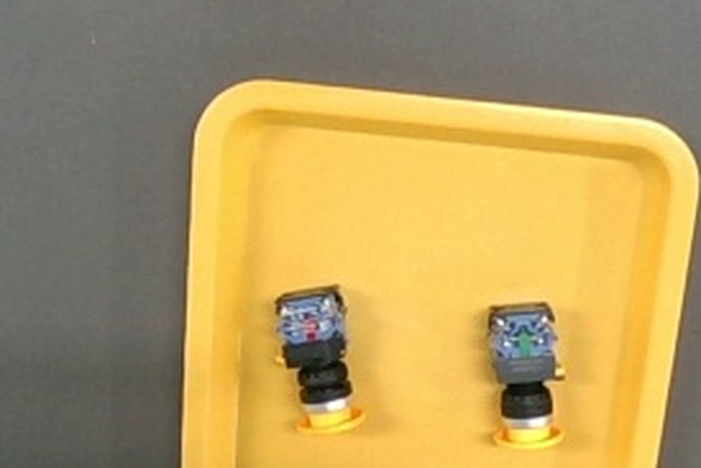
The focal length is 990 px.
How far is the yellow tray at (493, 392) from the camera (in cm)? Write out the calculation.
Real size ≈ 26.1 cm
Edges: (186, 362), (665, 410)
Size in the image = √((665 - 186)² + (410 - 362)²) = 481 px
Distance from the camera = focal length · real size / size in the image = 990 · 26.1 / 481 = 53.7 cm
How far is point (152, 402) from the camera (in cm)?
57.5
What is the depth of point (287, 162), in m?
0.539
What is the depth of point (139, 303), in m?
0.561
